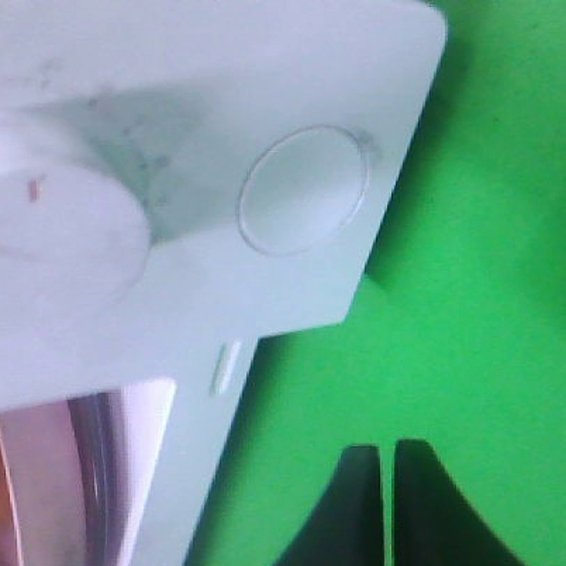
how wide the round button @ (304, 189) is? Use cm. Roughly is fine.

3 cm

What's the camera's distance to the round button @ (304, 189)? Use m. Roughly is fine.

0.16 m

